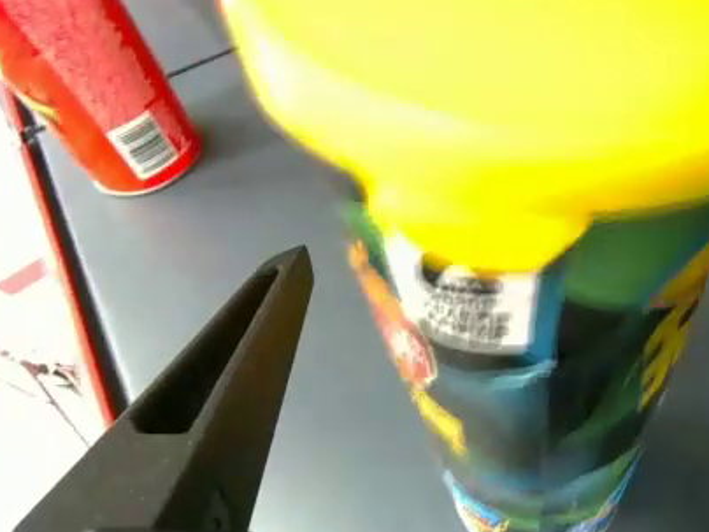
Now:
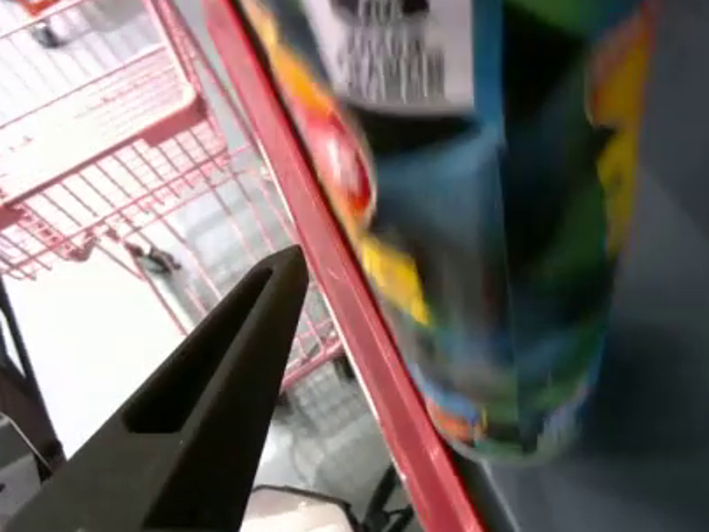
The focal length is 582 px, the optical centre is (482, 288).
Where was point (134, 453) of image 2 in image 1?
on the gripper
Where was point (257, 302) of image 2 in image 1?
on the gripper
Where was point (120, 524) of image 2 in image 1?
on the gripper
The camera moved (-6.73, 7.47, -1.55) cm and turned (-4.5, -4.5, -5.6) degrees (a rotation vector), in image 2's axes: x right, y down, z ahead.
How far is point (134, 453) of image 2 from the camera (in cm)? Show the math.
Same point in image 1: it moves with the camera, so can't triangulate
Depth ≈ 7.5 cm
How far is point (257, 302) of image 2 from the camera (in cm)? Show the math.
Same point in image 1: it moves with the camera, so can't triangulate
Depth ≈ 10.3 cm
